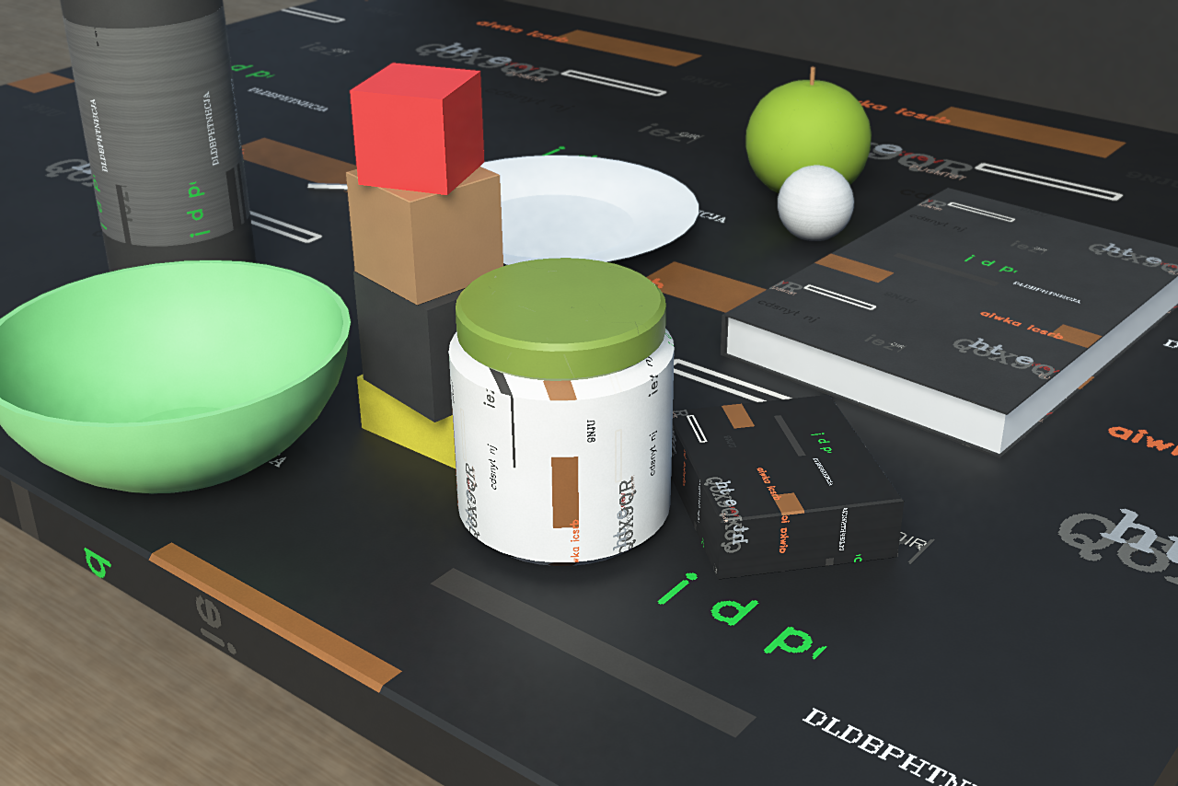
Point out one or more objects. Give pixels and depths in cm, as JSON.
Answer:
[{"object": "plate", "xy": [587, 208], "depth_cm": 87.0}, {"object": "ball", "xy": [815, 202], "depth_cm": 80.7}]

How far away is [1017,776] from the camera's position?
46.1 cm

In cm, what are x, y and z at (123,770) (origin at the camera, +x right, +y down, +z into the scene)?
(-53.8, 43.7, 168.6)

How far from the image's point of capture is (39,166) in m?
0.952

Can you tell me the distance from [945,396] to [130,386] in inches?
14.41

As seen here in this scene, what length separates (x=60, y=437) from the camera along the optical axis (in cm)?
55.3

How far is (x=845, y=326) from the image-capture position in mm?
689

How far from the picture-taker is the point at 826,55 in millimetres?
1186

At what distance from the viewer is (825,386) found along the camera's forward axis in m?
0.679

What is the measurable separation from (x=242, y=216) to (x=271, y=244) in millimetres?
79

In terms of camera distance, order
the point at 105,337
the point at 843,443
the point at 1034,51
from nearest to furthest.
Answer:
1. the point at 843,443
2. the point at 105,337
3. the point at 1034,51

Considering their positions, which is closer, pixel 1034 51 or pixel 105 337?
pixel 105 337

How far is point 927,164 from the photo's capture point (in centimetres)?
94.4

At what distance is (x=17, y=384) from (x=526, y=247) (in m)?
0.298

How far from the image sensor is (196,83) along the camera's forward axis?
706 millimetres

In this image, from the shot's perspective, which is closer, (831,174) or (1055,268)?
(1055,268)

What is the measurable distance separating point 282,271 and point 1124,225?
49.2cm

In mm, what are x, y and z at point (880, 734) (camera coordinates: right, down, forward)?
(95, 112, 478)
